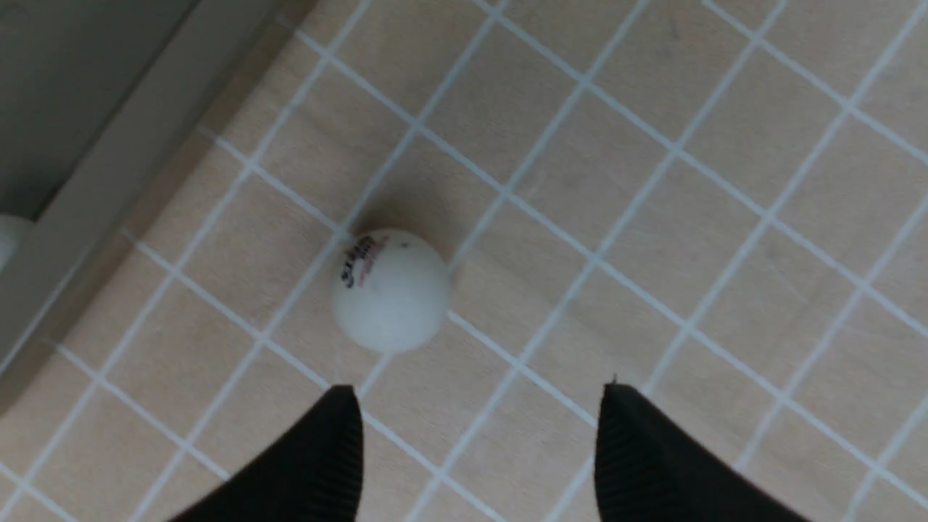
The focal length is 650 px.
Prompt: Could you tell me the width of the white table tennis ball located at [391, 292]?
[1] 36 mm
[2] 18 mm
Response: 1

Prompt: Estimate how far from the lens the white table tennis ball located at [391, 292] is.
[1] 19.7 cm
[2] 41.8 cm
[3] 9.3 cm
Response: 1

